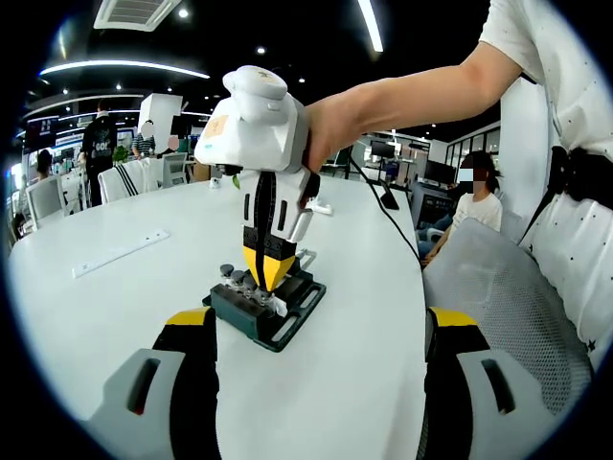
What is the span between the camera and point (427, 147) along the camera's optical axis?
4.195 metres

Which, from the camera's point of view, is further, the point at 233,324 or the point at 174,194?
the point at 174,194

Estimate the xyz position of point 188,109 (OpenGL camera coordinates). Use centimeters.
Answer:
(-304.5, 276.0, -353.9)

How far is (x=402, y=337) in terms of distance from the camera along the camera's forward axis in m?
0.201

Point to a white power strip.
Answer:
(120, 251)

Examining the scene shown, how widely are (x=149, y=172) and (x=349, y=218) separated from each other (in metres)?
0.915

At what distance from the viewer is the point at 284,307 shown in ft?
0.648

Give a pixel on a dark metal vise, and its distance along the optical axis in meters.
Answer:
(268, 313), 0.188 meters

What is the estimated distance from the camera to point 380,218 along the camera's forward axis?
2.168ft

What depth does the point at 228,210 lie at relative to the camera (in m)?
0.574

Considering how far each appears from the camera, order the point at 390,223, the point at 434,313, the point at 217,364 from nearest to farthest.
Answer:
the point at 434,313 < the point at 217,364 < the point at 390,223

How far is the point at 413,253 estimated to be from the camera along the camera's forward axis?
43.1 cm

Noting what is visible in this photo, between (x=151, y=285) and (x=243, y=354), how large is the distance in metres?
0.187

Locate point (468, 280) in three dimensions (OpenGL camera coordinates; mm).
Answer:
(228, -83, -224)

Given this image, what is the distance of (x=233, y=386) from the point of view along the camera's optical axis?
12.5cm

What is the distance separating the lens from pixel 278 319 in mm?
203

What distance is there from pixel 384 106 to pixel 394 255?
0.341 metres

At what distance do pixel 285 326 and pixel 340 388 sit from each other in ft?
0.315

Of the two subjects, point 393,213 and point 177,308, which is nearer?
point 177,308
